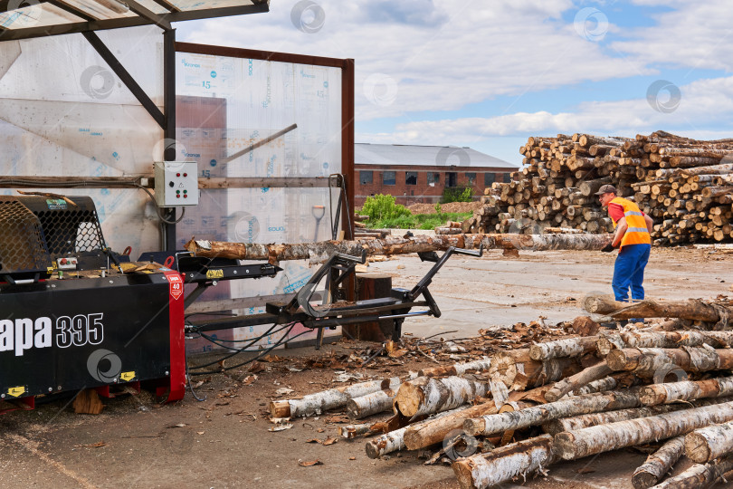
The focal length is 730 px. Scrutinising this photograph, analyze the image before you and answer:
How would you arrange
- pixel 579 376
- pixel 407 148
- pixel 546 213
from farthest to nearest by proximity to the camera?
pixel 407 148
pixel 546 213
pixel 579 376

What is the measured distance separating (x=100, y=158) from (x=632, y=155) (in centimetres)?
1805

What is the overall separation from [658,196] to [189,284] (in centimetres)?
1700

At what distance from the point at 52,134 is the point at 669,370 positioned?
20.7 ft

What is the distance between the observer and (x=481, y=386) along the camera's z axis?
592 centimetres

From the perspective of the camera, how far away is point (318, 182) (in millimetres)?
9555

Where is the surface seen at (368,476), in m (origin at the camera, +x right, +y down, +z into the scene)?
(0.02, 1.58, 4.97)

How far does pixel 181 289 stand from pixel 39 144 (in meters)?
2.54

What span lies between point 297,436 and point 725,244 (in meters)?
18.3

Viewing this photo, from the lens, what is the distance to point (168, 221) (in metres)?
8.21

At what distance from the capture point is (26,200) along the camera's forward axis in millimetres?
6367

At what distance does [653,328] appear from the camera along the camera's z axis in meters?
6.61

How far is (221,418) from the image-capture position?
246 inches

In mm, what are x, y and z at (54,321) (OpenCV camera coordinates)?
(-2456, 602, 5738)

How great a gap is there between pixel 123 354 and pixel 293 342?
11.1ft

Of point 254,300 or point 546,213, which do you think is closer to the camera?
point 254,300

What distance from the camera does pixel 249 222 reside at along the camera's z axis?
898cm

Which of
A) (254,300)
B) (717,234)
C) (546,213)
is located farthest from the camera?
(546,213)

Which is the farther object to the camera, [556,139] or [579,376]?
[556,139]

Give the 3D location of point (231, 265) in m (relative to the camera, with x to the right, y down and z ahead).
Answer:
(-1.43, 0.22, 7.70)

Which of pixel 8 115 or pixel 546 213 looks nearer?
pixel 8 115

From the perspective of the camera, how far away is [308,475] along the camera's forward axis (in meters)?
4.98

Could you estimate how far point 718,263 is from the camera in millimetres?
18234
